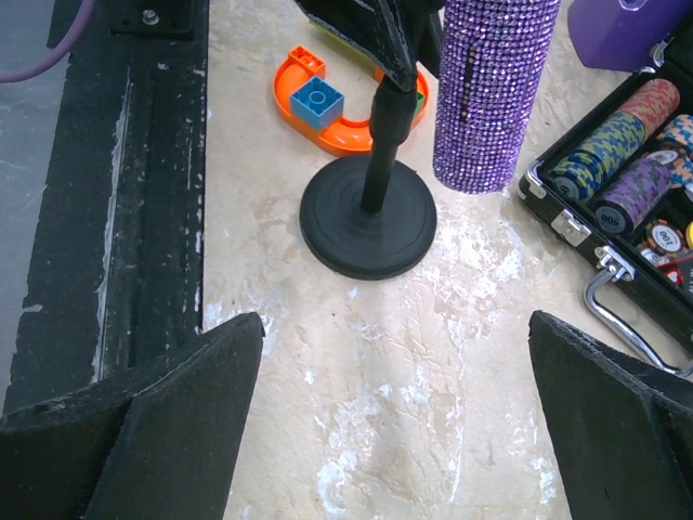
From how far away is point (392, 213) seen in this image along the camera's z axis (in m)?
0.37

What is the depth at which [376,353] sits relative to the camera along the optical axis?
13.35 inches

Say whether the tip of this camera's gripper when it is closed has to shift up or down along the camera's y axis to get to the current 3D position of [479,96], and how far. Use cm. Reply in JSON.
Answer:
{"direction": "up", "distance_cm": 8.6}

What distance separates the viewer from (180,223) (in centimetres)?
37.1

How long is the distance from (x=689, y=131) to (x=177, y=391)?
0.47 meters

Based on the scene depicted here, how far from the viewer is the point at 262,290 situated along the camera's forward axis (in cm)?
35.5

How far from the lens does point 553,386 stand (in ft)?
0.39

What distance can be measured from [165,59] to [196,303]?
0.767 ft

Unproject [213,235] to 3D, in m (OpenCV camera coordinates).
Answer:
(-0.100, -0.018, 0.372)

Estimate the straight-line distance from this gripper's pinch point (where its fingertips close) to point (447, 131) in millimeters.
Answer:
89

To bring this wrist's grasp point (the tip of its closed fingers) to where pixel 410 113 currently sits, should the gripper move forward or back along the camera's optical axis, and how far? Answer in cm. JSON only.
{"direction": "forward", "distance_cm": 12.3}

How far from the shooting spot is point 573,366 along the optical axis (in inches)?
4.17

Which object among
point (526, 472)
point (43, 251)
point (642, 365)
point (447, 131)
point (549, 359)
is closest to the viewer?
point (642, 365)

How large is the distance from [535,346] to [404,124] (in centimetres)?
17.6

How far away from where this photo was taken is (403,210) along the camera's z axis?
371mm

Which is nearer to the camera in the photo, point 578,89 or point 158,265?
point 158,265

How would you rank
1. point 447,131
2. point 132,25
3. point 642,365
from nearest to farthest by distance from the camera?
1. point 642,365
2. point 447,131
3. point 132,25

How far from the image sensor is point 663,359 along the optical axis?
0.35 m

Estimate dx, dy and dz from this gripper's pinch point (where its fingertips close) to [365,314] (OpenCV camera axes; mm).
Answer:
(0, 13, 204)

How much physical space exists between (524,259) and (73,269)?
338mm

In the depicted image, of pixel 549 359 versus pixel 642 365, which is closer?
pixel 642 365

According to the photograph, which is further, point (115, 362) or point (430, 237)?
point (430, 237)

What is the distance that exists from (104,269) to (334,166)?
7.26 inches

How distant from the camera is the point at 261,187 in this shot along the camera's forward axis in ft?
1.28

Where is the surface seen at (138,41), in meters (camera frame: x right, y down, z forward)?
(-0.184, -0.194, 0.440)

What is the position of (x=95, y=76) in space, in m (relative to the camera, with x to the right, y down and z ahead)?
(-0.208, -0.154, 0.418)
